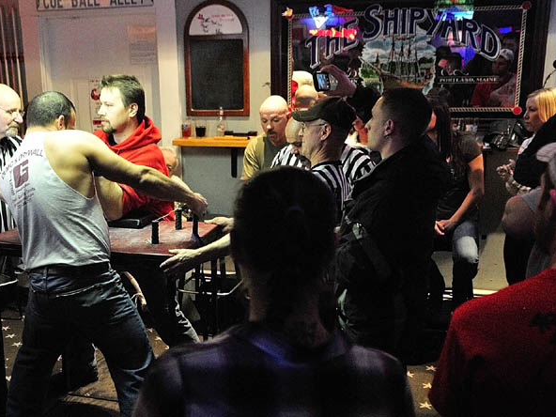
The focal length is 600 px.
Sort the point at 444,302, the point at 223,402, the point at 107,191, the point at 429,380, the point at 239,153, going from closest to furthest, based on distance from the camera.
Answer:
the point at 223,402 → the point at 107,191 → the point at 429,380 → the point at 444,302 → the point at 239,153

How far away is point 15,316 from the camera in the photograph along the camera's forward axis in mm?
4742

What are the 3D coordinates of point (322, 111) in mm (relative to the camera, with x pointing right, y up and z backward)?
(215, 471, -2915)

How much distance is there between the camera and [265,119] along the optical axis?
4576 millimetres

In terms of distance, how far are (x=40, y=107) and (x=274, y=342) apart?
1.96 m

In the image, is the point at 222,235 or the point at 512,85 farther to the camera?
the point at 512,85

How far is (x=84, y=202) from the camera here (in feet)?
8.06

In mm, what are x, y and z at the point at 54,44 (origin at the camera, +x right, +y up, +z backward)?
(-2391, 1751, -6269)

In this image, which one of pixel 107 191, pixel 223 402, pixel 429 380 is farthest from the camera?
pixel 429 380

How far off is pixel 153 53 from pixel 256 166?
2.22m

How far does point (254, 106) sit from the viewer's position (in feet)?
19.2

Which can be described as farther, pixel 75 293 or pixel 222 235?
pixel 222 235

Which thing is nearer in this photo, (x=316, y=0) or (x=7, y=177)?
(x=7, y=177)

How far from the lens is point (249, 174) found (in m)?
4.73

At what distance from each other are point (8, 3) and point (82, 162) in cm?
469

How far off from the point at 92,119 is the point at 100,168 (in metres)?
4.17

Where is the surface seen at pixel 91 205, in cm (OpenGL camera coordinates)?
(-79, 1, -250)

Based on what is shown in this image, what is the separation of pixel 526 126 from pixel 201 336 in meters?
2.93

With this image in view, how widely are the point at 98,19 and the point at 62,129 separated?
12.8 feet

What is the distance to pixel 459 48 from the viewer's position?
211 inches

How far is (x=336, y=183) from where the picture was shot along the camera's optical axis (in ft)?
9.52

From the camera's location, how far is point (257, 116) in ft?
19.2

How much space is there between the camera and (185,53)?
19.2ft
